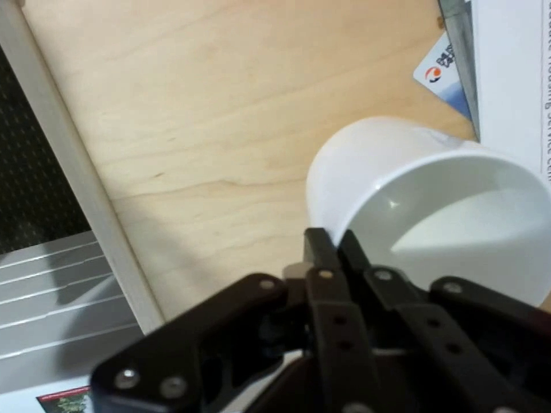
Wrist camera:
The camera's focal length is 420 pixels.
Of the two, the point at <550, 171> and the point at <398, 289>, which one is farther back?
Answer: the point at <550, 171>
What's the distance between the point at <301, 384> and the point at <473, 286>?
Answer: 65mm
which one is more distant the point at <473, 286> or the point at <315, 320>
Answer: the point at <473, 286>
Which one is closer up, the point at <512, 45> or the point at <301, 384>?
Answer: the point at <301, 384>
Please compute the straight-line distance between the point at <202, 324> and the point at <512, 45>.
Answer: 238mm
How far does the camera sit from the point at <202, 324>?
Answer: 100mm
